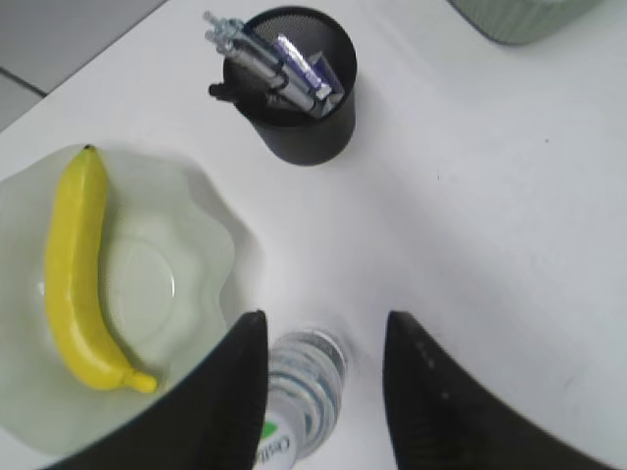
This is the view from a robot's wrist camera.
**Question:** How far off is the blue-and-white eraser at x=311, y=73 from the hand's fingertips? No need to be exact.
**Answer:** 23 cm

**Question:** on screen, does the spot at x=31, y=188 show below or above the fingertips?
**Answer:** above

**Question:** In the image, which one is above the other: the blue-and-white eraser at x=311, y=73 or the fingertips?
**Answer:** the blue-and-white eraser at x=311, y=73

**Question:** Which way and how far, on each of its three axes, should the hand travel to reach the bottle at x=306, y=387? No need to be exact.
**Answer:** 1 cm to the left, then 9 cm down, then 9 cm forward

